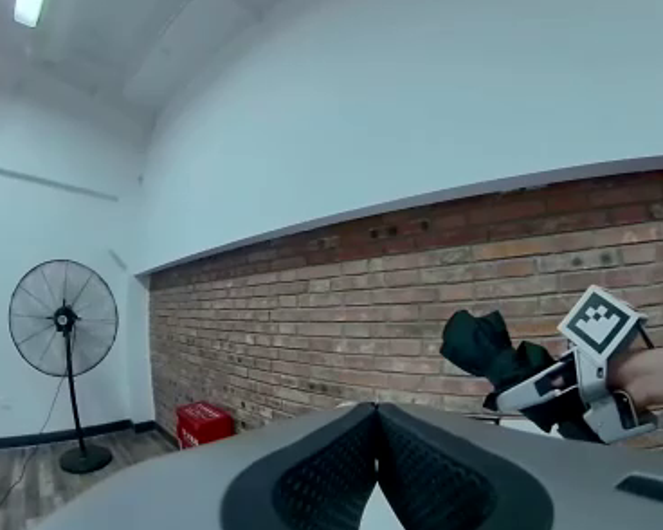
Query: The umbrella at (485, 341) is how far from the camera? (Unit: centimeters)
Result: I'd estimate 32.1 cm.
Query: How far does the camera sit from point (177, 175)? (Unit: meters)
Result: Point (177, 175) sits about 1.780 m away.
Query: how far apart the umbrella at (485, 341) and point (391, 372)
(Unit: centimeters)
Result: The distance is about 59.5 cm.
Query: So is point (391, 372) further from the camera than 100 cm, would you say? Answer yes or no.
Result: no
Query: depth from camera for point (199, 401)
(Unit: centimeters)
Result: It's about 157.2 cm away.
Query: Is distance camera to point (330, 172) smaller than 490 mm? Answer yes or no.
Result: no
